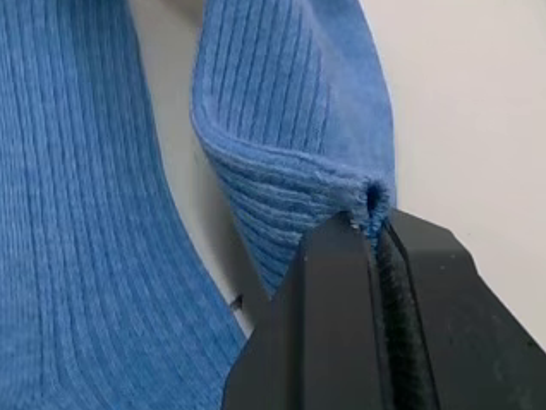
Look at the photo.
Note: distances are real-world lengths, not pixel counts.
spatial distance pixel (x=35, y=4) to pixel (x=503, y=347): 176 millimetres
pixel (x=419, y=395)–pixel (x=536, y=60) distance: 226 millimetres
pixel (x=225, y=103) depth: 137 millimetres
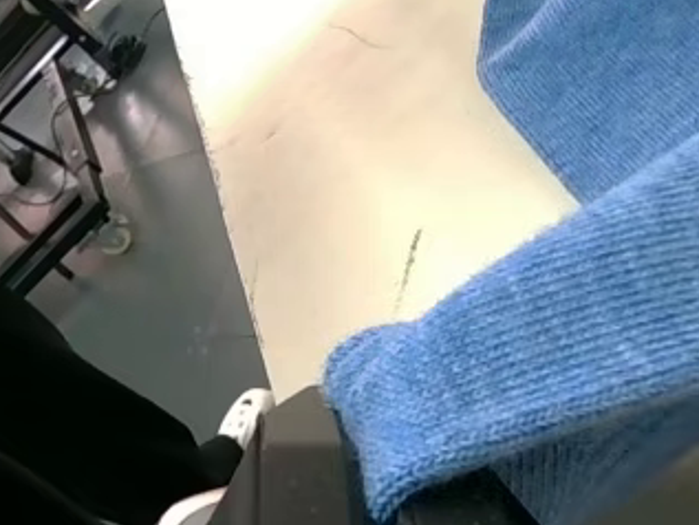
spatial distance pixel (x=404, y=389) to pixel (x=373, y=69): 182 millimetres
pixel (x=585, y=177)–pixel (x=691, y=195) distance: 94 millimetres
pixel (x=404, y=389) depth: 73 millimetres
